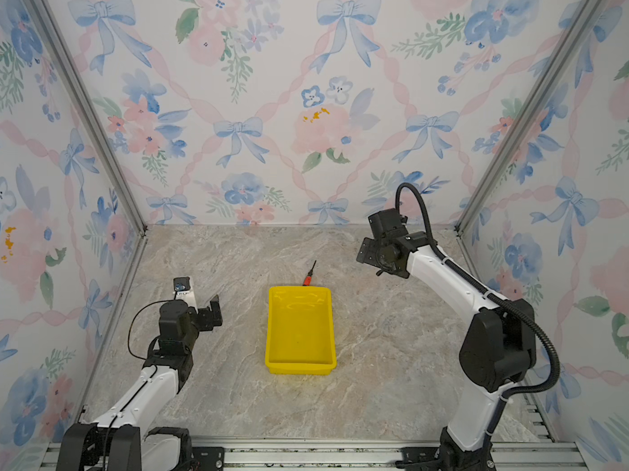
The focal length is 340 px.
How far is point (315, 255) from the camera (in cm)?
114.6
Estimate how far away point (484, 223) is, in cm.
113.4
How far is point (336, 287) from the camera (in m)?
1.06
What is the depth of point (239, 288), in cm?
105.9
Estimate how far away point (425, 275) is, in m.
0.61
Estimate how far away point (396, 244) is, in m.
0.68
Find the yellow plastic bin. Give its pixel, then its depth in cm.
(300, 336), 95.5 cm
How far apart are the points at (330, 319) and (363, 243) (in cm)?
22.3
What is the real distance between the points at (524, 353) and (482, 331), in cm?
9.1
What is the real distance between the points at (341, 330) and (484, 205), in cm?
66.2
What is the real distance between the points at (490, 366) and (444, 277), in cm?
15.6
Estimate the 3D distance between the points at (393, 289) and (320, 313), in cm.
28.7
